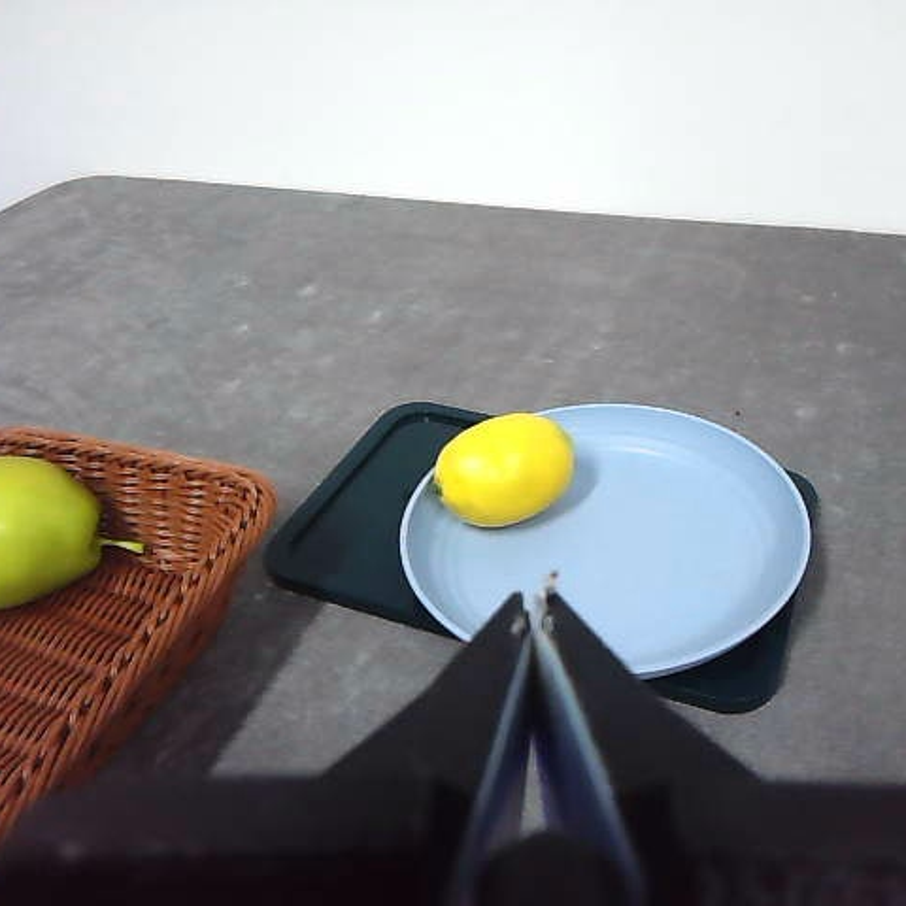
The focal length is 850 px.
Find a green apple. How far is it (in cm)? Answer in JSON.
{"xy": [4, 523], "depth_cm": 38.6}
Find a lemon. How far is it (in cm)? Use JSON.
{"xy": [504, 470], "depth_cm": 42.0}
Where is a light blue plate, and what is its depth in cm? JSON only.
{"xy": [676, 536], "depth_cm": 43.7}
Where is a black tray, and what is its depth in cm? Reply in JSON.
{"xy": [336, 555], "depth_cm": 44.7}
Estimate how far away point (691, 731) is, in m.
0.088
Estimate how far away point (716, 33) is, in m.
0.682
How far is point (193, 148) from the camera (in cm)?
90.9
